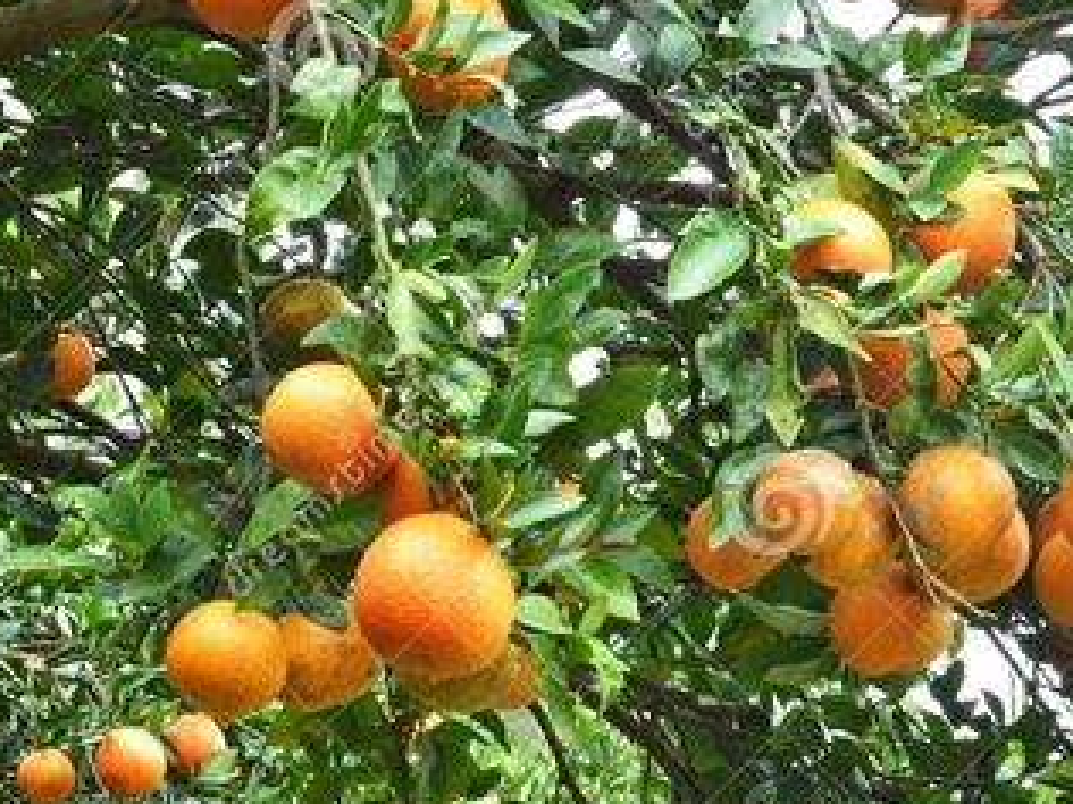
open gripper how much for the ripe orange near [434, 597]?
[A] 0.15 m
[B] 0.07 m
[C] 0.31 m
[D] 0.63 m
[B]
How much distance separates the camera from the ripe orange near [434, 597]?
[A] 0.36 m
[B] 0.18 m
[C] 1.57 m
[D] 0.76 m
[C]
